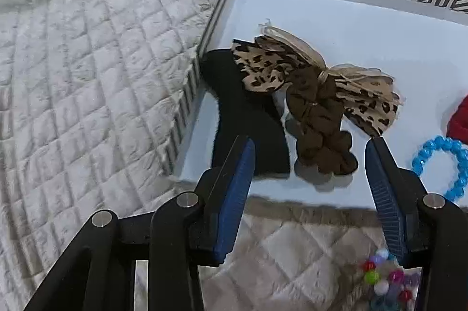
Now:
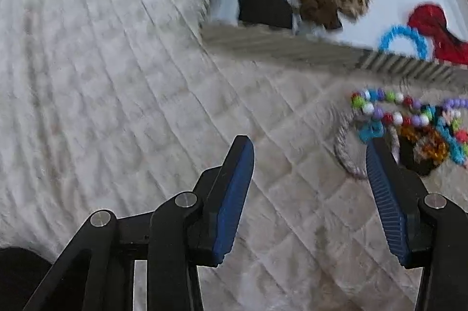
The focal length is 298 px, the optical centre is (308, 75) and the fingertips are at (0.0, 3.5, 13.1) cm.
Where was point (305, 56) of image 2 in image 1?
[305, 209]
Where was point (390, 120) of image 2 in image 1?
[408, 298]
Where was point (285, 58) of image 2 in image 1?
[279, 208]
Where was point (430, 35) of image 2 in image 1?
out of view
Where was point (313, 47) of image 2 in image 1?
[316, 209]
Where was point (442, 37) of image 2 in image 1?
out of view
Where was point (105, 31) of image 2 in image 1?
[71, 151]
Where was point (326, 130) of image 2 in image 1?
[328, 304]
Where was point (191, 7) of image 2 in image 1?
[162, 125]
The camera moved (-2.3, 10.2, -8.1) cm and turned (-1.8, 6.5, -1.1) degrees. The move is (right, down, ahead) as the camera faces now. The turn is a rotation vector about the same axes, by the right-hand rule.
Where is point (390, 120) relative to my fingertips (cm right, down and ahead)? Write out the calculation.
Match in image 1: (408, 298)
Lens distortion: too large to triangulate
Depth by eye: about 23.5 cm
Right of the camera: about 6.7 cm
Down from the camera: about 3.6 cm
Offset = (right, down, depth) - fingertips = (6.7, 3.6, 23.5) - (0.0, 3.5, 13.1) = (6.7, 0.1, 10.4) cm
Would closing now pinch that exact spot? no
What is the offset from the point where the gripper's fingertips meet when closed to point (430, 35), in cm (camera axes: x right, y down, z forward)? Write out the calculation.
Match in image 1: out of view, so can't triangulate
Depth by eye: about 33.1 cm
Right of the camera: about 14.5 cm
Down from the camera: about -4.8 cm
Offset = (right, down, depth) - fingertips = (14.5, -4.8, 33.1) - (0.0, 3.5, 13.1) = (14.5, -8.3, 20.0) cm
Would closing now pinch that exact spot? no
